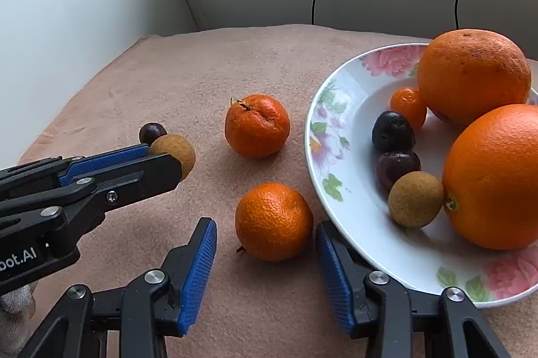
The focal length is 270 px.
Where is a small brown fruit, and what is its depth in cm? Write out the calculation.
Location: (175, 145)
Endpoints: (156, 138), (193, 166)
Apparent size = sqrt((193 - 156)^2 + (166 - 138)^2) = 46 px
True size: about 2.5 cm
Distance from the camera = focal length * true size / apparent size = 270 * 2.5 / 46 = 14.7 cm
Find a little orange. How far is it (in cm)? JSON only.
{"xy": [273, 216], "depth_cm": 11.1}
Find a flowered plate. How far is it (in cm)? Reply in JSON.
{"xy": [430, 259], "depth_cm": 9.1}
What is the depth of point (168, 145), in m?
0.13
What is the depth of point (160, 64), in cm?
31.0
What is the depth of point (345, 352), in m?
0.09
